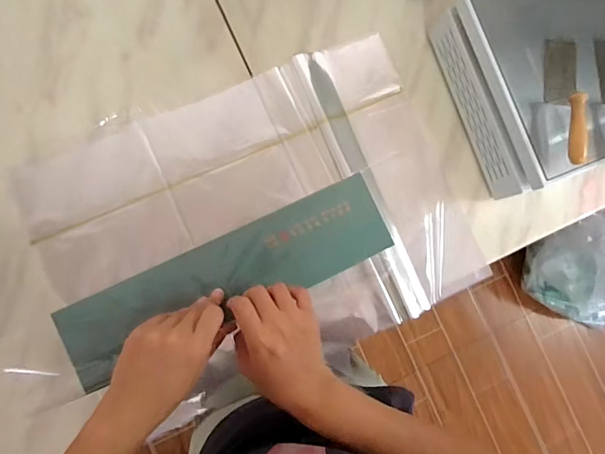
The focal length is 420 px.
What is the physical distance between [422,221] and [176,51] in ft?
1.67

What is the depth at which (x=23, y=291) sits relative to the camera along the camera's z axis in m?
0.65

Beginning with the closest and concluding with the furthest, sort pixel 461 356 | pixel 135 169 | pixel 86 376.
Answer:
pixel 86 376, pixel 135 169, pixel 461 356

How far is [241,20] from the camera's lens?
2.304 feet

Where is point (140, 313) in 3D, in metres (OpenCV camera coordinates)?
(-0.173, 0.093, 0.443)

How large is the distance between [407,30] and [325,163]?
0.29m

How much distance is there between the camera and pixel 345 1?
74.2 centimetres

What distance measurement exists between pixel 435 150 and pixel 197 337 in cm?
53.2

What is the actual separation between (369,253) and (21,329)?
1.827ft

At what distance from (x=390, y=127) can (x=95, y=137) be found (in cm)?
48.6

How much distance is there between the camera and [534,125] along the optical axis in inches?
23.69

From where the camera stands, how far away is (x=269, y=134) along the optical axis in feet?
2.32

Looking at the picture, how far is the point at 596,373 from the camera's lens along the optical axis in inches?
59.15

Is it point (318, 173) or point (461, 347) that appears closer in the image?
point (318, 173)

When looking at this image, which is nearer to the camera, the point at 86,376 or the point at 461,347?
the point at 86,376

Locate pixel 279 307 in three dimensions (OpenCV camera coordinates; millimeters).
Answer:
(-22, 76, 395)

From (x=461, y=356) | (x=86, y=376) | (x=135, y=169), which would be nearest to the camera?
(x=86, y=376)

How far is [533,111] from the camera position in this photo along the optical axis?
60.4 centimetres

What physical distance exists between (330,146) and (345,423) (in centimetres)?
45.4

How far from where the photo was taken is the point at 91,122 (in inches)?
26.30

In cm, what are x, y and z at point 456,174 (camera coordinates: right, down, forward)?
(27.0, -9.2, 72.8)

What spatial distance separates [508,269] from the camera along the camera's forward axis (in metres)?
1.48

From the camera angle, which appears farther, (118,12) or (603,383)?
(603,383)
